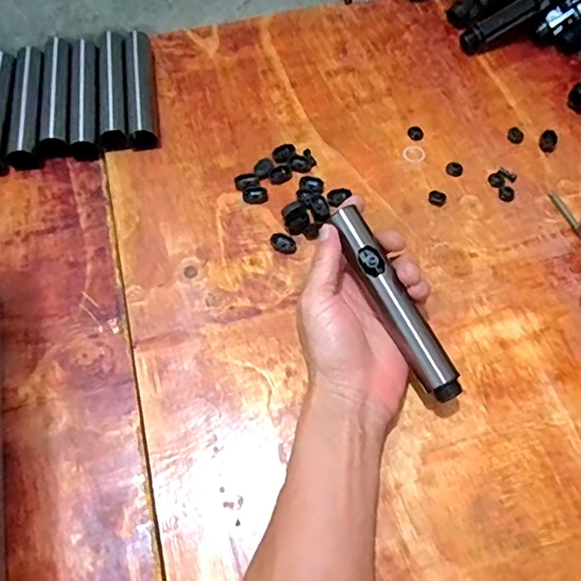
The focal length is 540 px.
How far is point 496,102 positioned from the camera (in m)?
0.531

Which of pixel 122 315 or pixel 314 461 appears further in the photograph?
pixel 122 315

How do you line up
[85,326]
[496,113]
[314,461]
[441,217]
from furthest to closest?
[496,113] → [441,217] → [85,326] → [314,461]

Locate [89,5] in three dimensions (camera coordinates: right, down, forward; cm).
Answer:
(-19.9, -28.3, 53.6)

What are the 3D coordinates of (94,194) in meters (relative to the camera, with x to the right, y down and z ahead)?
(-0.177, -0.087, 0.486)

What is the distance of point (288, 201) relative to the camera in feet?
1.566

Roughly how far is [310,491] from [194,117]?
36.7cm

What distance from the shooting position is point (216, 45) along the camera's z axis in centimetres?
57.2

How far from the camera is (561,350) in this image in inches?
16.22

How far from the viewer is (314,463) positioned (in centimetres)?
33.5

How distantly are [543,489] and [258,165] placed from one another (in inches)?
13.50

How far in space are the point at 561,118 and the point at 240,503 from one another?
45.2cm

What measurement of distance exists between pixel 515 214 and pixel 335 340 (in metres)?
0.229

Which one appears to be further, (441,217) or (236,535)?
(441,217)

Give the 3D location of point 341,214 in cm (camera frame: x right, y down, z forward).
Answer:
(3.7, -5.5, 39.2)

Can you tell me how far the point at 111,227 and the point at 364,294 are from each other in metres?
0.228

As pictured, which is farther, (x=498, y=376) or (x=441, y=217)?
(x=441, y=217)

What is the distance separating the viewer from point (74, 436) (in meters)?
0.385

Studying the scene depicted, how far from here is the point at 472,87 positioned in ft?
1.778

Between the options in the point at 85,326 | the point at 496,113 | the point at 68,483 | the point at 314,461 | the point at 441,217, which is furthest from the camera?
the point at 496,113

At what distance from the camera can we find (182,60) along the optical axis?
0.561 metres

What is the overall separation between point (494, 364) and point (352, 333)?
0.127m

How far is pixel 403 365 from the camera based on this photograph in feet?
1.243
